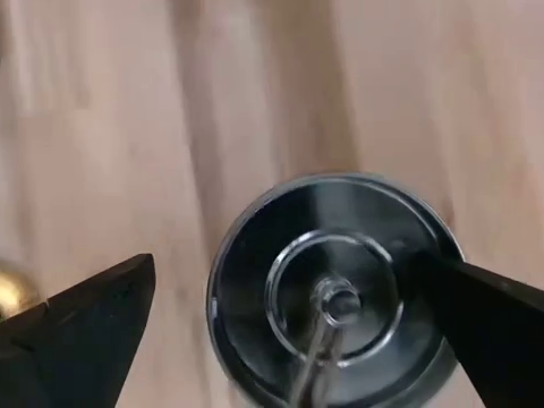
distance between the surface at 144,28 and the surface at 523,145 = 19 centimetres.
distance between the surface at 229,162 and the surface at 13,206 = 11 centimetres.
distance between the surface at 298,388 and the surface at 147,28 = 17 centimetres.
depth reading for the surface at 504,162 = 18 centimetres.
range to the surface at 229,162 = 18 centimetres.
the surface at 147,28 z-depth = 18 centimetres.
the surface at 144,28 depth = 18 centimetres.
